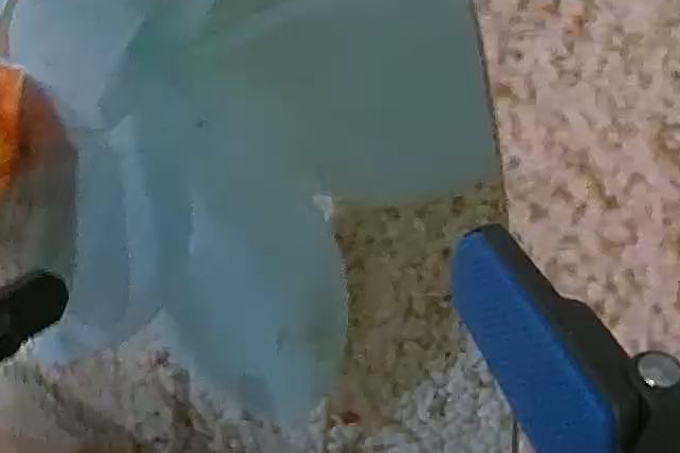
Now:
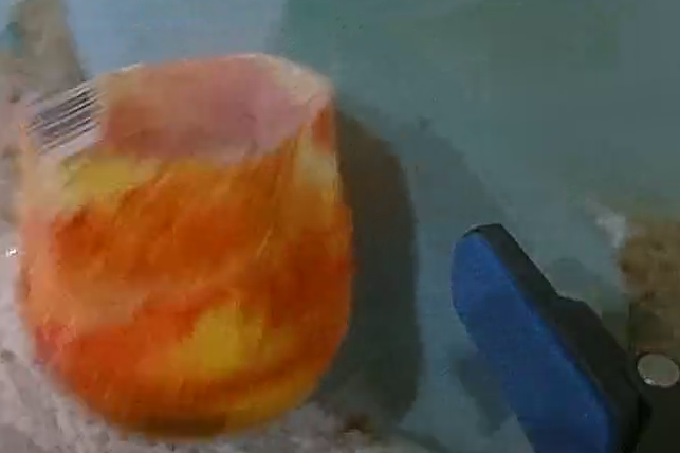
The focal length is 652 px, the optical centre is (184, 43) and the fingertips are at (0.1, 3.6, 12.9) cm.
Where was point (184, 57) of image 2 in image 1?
[70, 76]
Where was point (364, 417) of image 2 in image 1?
[166, 353]
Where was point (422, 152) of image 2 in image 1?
[198, 146]
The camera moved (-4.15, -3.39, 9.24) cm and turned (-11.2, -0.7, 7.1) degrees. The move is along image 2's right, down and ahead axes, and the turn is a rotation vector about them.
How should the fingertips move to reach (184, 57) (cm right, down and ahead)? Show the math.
Same point in image 1: (70, 76)
Lens distortion: small
With the camera's turn undone = (70, 76) rotated by (11.2, 0.7, -7.1) degrees = (74, -38)
Shift in x = 74 - 184 = -110 px
Pixels from centre = 74 - 184 = -110 px
Depth = (focal length * move right - pixels from centre * move ahead) / shift = (652 * (-4.15) - (-110) * 9.24) / (-110) = (-2705.8 - (-1016.4)) / (-110) = -1689.4 / (-110) = 15.4 cm
Right of the camera = (x - centre x) * depth / focal length = (184 - 184) * 15.4 / 652 = 0.0 cm
Down from the camera = (y - centre y) * depth / focal length = (57 - 43) * 15.4 / 652 = 0.3 cm
Offset = (right, down, depth) - fingertips = (0.0, 0.3, 15.4) - (0.1, 3.6, 12.9) = (-0.1, -3.3, 2.5) cm
Between the fingers? no
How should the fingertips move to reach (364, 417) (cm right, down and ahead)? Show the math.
Same point in image 1: (166, 353)
Lens distortion: too large to triangulate
Depth ~ 15.7 cm
Right of the camera ~ 5.1 cm
Down from the camera ~ 10.6 cm
Offset = (right, down, depth) - fingertips = (5.1, 10.6, 15.7) - (0.1, 3.6, 12.9) = (5.0, 7.0, 2.8) cm
Between the fingers? no
